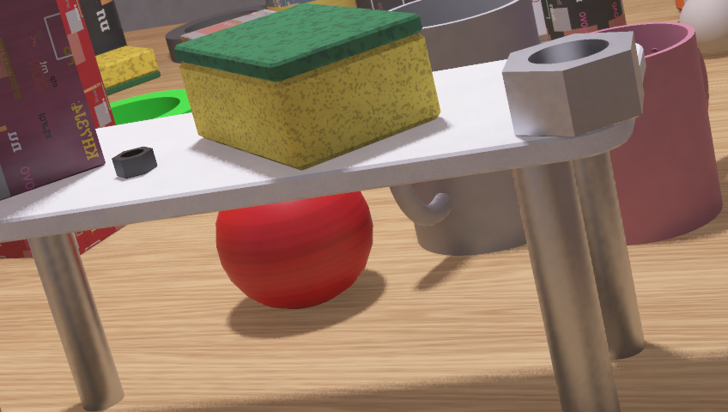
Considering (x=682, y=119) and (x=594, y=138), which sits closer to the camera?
(x=594, y=138)

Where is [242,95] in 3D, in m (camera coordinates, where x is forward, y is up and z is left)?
(0.453, 0.036, 0.040)

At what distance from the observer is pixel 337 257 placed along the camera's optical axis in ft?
2.034

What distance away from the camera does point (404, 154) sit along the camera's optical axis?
42.7 cm

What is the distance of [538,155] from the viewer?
41.0 centimetres

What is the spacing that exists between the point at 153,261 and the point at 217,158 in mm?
304

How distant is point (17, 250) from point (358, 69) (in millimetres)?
450

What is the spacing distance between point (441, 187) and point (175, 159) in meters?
0.198

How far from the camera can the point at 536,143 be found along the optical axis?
40.9 cm

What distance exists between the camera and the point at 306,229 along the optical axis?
612mm

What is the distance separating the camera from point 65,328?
0.582 meters

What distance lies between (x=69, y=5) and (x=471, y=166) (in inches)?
17.99

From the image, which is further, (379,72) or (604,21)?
(604,21)

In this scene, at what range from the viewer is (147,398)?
1.948 feet

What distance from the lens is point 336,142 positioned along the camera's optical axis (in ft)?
1.439

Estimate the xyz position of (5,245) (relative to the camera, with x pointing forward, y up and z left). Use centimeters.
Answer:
(83.5, -2.4, 21.7)

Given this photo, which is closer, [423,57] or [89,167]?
[423,57]
